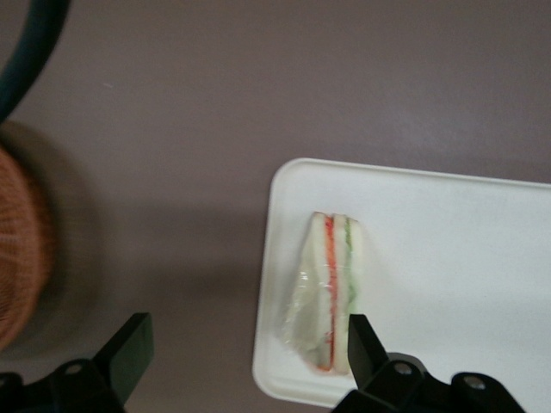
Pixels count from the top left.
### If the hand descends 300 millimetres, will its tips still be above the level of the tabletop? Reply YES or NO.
NO.

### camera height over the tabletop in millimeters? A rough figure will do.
The camera is at 350 millimetres.

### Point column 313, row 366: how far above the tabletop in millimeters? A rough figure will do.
It's 16 millimetres up.

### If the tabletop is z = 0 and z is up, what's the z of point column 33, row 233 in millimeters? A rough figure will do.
It's 55 millimetres up.

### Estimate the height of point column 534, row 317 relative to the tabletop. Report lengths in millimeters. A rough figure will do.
It's 0 millimetres up.

